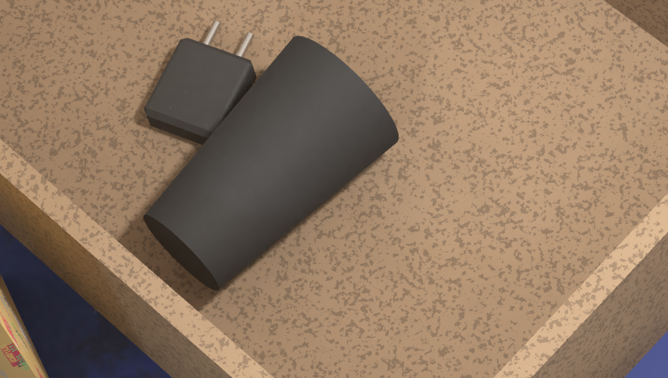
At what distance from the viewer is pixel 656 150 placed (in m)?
1.14

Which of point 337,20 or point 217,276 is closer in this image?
point 217,276

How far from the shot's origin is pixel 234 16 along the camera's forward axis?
1.20 meters

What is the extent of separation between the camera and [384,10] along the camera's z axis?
1.19 metres

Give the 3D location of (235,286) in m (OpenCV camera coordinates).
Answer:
(-0.048, 0.047, 1.131)

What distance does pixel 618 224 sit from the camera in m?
1.12

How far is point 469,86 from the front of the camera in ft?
3.81

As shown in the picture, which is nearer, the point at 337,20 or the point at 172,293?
the point at 172,293

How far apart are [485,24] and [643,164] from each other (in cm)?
11.2

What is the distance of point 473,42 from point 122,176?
18.9 centimetres

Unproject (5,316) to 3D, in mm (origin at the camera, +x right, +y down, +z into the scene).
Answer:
(-145, 56, 1025)

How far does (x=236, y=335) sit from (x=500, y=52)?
7.75 inches

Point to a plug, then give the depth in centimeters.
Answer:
(200, 87), 116.0 centimeters

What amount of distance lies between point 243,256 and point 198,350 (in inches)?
4.03

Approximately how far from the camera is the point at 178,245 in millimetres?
1092

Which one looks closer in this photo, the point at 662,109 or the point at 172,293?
the point at 172,293

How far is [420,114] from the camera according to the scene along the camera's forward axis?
1159mm

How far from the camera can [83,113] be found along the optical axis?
1.18 metres
